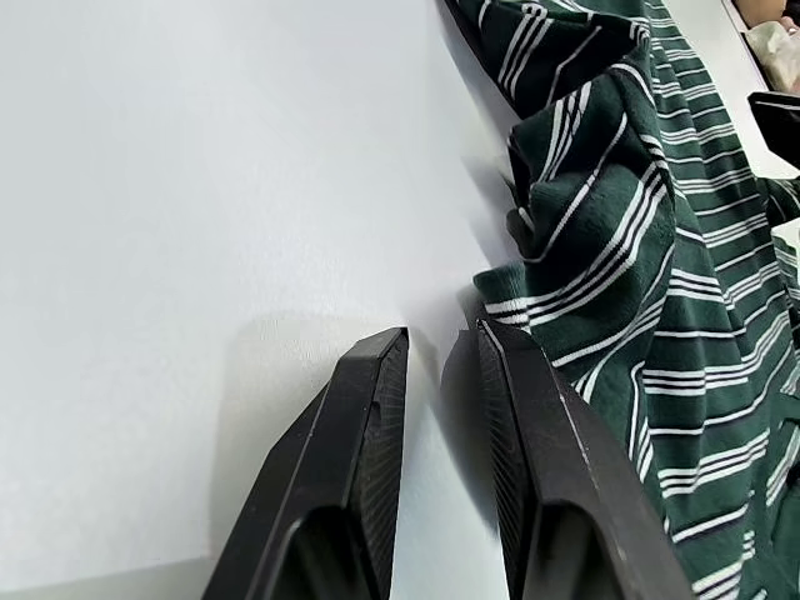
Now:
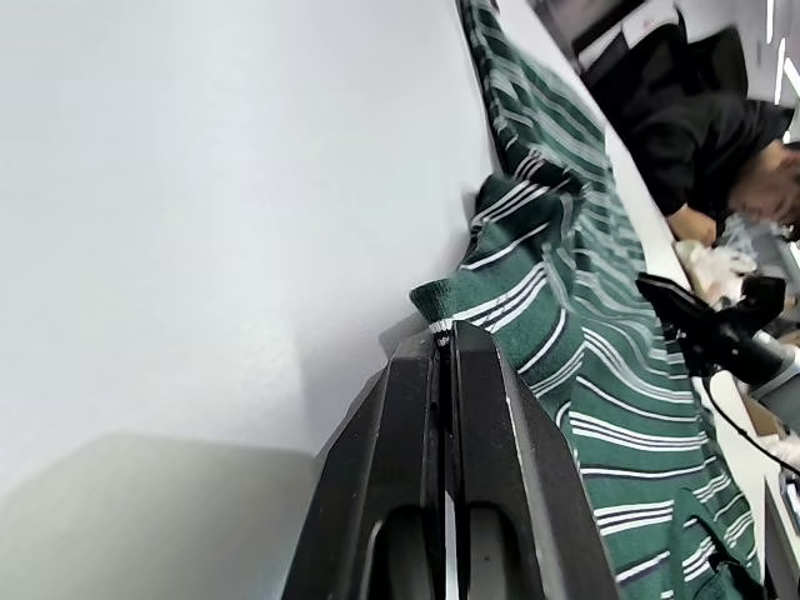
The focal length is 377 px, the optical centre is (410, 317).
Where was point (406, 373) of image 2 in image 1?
on the gripper
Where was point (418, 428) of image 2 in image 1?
on the gripper
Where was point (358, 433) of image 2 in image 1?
on the gripper
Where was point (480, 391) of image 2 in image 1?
on the gripper
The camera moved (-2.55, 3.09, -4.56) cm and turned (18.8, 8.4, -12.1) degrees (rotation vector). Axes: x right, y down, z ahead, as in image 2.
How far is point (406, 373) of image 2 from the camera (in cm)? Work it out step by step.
In image 1: it moves with the camera, so can't triangulate
Depth ~ 7.2 cm
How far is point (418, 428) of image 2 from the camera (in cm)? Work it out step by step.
In image 1: it moves with the camera, so can't triangulate
Depth ~ 6.2 cm
